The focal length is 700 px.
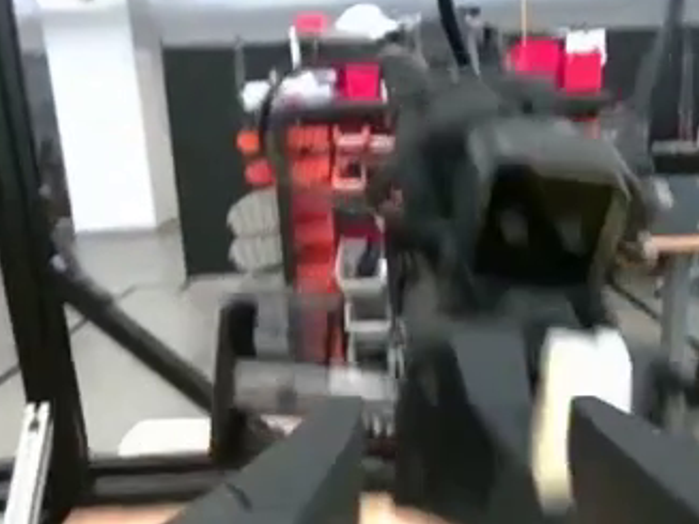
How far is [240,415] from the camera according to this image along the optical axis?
20.7cm

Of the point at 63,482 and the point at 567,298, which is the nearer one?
the point at 567,298

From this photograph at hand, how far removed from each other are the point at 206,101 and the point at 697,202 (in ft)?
9.764

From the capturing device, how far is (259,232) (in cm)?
273.2

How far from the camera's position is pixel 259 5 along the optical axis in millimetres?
4843

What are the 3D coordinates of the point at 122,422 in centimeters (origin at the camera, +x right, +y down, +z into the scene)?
(-87.5, 62.5, 271.3)

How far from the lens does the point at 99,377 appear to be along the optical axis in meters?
3.199

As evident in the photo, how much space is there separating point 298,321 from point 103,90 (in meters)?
5.380

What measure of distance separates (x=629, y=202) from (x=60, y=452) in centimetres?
57.2

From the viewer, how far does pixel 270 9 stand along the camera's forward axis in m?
4.827

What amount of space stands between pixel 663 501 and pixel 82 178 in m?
5.599

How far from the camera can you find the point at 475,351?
17.7cm

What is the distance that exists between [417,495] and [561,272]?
0.082 metres

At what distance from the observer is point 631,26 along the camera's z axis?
4.830 metres

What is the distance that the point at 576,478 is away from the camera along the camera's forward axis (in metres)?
0.098

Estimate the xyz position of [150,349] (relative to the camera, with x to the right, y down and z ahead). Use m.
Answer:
(-0.170, 0.076, 0.604)

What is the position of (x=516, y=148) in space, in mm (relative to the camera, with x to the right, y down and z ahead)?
(48, -33, 199)

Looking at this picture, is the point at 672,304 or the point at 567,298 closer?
the point at 567,298

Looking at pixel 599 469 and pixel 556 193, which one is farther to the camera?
pixel 556 193

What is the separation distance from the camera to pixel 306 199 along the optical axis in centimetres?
260.7

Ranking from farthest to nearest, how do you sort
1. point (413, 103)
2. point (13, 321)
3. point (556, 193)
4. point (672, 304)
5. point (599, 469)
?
point (672, 304) → point (13, 321) → point (413, 103) → point (556, 193) → point (599, 469)

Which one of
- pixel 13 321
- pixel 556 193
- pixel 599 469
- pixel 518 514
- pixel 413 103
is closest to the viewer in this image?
pixel 599 469

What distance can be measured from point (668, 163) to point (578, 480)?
2268 mm
